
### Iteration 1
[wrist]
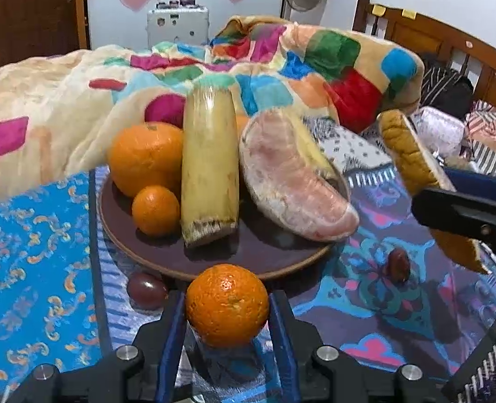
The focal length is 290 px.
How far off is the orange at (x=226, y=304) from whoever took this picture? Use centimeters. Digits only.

10.4


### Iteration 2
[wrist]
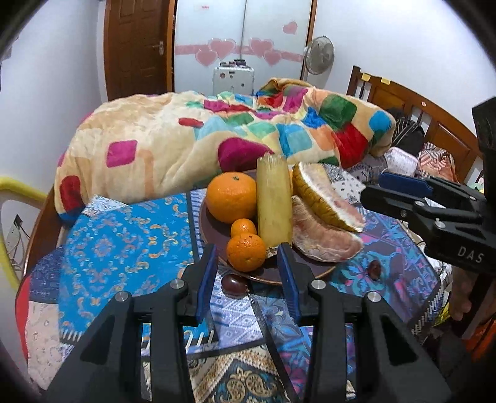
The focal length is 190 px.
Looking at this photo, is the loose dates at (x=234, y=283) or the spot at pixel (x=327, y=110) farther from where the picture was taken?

spot at pixel (x=327, y=110)

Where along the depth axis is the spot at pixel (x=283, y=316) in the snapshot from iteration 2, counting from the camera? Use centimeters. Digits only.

15.6


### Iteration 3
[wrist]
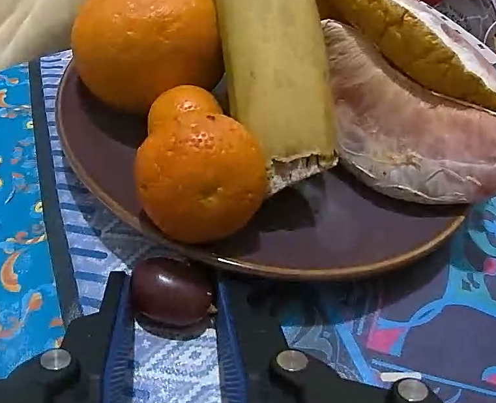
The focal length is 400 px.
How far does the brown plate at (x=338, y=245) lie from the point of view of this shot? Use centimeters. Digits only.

12.9


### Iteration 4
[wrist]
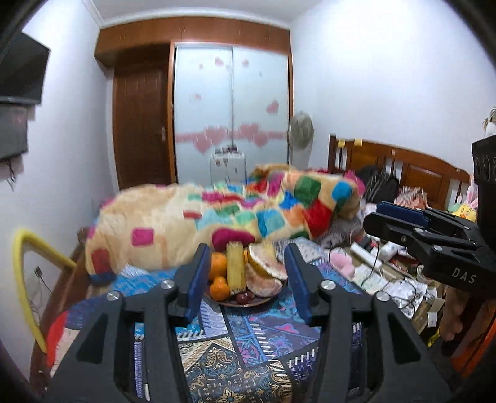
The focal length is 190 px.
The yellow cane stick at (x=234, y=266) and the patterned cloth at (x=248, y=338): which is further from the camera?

yellow cane stick

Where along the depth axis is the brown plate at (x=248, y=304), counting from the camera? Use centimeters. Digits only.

31.2

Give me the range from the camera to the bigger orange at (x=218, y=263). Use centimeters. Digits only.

37.6

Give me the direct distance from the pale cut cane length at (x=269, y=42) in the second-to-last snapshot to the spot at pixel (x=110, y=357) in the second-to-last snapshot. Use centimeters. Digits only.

10.1

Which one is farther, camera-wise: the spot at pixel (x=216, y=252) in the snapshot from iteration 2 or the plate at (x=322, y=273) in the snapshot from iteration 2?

plate at (x=322, y=273) in the snapshot from iteration 2


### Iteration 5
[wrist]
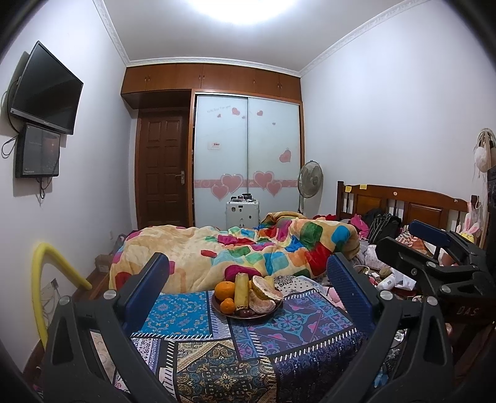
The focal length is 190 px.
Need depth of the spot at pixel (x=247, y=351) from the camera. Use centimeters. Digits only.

29.1

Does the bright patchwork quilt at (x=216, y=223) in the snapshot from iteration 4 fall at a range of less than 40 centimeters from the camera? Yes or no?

No.

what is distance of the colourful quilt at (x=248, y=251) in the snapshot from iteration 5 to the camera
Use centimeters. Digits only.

94.4

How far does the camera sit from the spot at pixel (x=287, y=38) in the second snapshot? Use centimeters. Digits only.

147.8

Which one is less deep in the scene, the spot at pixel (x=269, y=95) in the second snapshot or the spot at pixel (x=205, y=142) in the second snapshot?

spot at pixel (x=205, y=142) in the second snapshot

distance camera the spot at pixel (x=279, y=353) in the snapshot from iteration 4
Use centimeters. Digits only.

21.9

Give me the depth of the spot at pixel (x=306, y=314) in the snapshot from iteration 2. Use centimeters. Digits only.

6.3

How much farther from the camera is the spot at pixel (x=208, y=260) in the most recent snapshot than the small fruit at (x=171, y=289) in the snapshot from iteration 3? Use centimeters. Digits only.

70.9

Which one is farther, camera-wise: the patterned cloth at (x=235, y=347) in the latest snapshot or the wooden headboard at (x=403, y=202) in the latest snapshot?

wooden headboard

